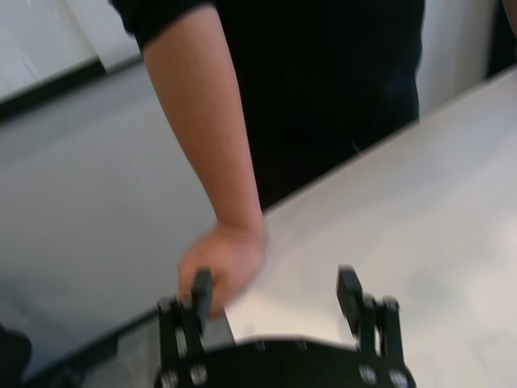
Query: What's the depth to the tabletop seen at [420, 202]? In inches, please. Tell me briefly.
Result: I'd say 12.4 inches.
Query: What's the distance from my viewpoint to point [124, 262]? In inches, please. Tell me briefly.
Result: Maybe 52.4 inches.
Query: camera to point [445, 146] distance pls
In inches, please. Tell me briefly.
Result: The camera is 14.6 inches from point [445, 146].
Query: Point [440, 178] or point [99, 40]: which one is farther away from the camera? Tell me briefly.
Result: Point [99, 40] is the more distant one.
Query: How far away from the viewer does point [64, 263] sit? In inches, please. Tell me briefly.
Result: Estimated at 49.0 inches.
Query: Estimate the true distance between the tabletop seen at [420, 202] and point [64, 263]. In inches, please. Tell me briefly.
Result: Best guess: 52.4 inches.
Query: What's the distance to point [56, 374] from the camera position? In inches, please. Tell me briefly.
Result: I'd estimate 53.3 inches.
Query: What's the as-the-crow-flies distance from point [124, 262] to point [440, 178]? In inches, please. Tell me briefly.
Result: Around 50.5 inches, point to point.
